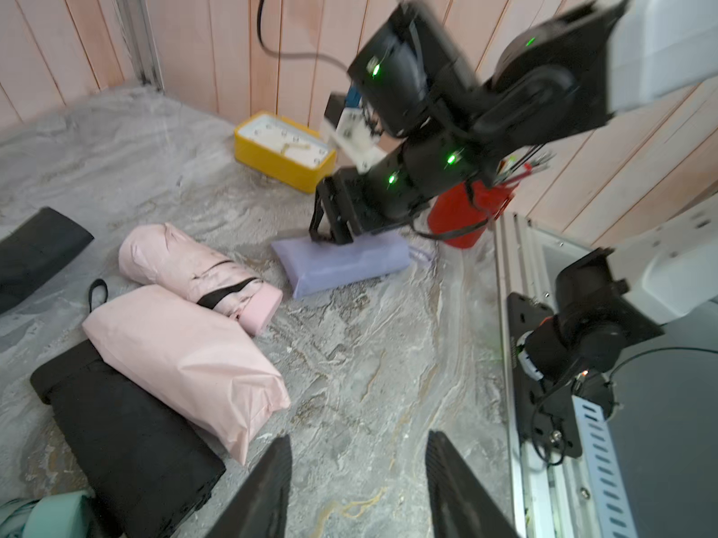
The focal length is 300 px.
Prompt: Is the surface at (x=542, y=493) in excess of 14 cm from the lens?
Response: Yes.

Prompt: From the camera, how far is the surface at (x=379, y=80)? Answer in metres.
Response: 0.219 m from the camera.

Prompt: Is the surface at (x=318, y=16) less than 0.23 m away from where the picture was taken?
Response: No.

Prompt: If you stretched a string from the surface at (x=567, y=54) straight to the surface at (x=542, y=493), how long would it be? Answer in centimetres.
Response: roughly 34.7 cm

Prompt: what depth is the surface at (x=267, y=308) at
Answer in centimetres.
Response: It's about 30.7 cm away.

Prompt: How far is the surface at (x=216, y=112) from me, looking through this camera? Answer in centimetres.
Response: Roughly 62.2 cm from the viewpoint.

